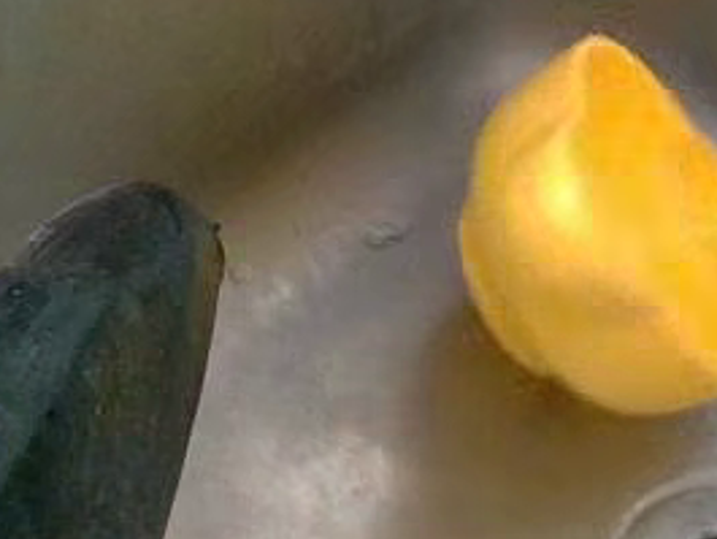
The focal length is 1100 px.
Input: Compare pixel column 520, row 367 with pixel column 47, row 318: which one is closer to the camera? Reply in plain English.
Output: Pretty sure it's pixel column 47, row 318.
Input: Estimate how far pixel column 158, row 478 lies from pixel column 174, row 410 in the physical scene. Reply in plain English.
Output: It's about 6 mm.
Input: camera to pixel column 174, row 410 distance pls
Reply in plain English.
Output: Somewhere near 88 mm.
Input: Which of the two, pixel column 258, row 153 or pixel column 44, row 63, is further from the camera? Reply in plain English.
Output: Pixel column 258, row 153 is more distant.
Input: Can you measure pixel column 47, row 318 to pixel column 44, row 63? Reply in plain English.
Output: Looks like 171 mm.
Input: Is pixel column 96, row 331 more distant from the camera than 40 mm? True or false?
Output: true
